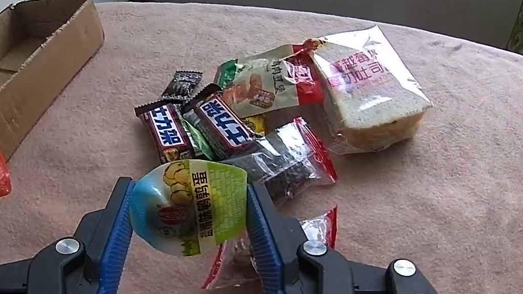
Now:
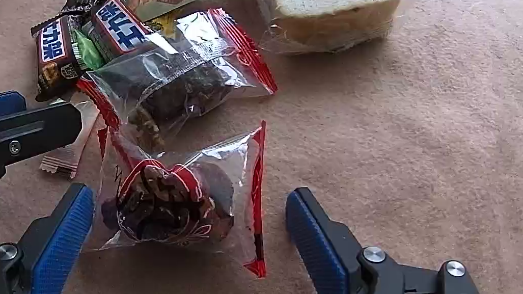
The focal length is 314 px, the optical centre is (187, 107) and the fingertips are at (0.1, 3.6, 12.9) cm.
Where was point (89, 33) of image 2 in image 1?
[196, 124]
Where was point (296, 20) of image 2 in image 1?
[354, 131]
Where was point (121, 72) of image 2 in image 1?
[240, 165]
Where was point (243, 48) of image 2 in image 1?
[317, 149]
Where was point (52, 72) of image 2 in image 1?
[173, 155]
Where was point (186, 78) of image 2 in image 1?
[286, 173]
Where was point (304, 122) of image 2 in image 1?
[355, 202]
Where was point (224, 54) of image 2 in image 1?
[308, 156]
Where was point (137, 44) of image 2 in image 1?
[243, 142]
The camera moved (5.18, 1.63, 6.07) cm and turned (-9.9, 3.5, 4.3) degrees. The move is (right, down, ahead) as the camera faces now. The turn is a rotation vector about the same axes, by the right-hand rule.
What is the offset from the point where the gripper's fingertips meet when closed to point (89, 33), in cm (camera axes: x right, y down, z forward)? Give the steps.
In image 1: (196, 124)
Lens distortion: small
With the camera's turn undone = (196, 124) rotated by (9.9, -3.5, -4.3) degrees = (176, 70)
Parallax in x = 176 - 89 = 87 px
Pixels from centre = 176 - 187 = -11 px
Depth = (focal length × move right - pixels from centre × move ahead) / parallax = (314 × 5.18 - (-11) × 6.07) / 87 = (1626.52 - (-66.77)) / 87 = 1693.29 / 87 = 19.5 cm
Right of the camera ≈ -6.4 cm
Down from the camera ≈ -4.8 cm
From the fingertips = (right, down, depth) - fingertips = (-6.4, -4.8, 19.5) - (0.1, 3.6, 12.9) = (-6.5, -8.4, 6.6) cm
Between the fingers? no
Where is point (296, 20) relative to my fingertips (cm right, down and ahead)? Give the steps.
In image 1: (354, 131)
Lens distortion: too large to triangulate
Depth by eye ≈ 14.4 cm
Right of the camera ≈ 5.4 cm
Down from the camera ≈ -4.3 cm
From the fingertips = (right, down, depth) - fingertips = (5.4, -4.3, 14.4) - (0.1, 3.6, 12.9) = (5.3, -7.9, 1.5) cm
Between the fingers? no
